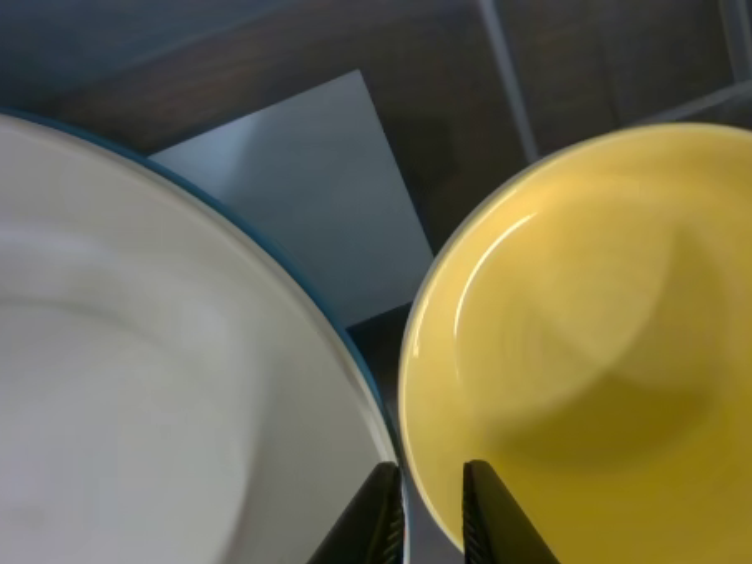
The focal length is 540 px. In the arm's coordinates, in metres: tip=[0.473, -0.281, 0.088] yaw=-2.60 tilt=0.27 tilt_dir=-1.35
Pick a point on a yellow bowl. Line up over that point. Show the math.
Yellow bowl: at (656, 342)
Going straight down, the gripper lands at: (422, 416)
Offset right in the picture: about 0.074 m
Offset up in the picture: about 0.007 m
Picture right, in the arm's axes = (cos(yaw), sin(yaw)) = (cos(-2.60), sin(-2.60)) = (-0.857, -0.516)
Picture up, in the arm's axes = (-sin(yaw), cos(yaw)) = (0.516, -0.857)
Move = offset right * picture right + offset up * picture up = 0.074 * (-0.857, -0.516) + 0.007 * (0.516, -0.857) = (-0.060, -0.044) m
New position = tip + move = (0.473, -0.281) + (-0.060, -0.044) = (0.413, -0.325) m
Distance to move = sqrt((-0.060)^2 + (-0.044)^2) = 0.074 m
Lined up before moving (within 0.02 m)? 0.074 >= 0.02, so no
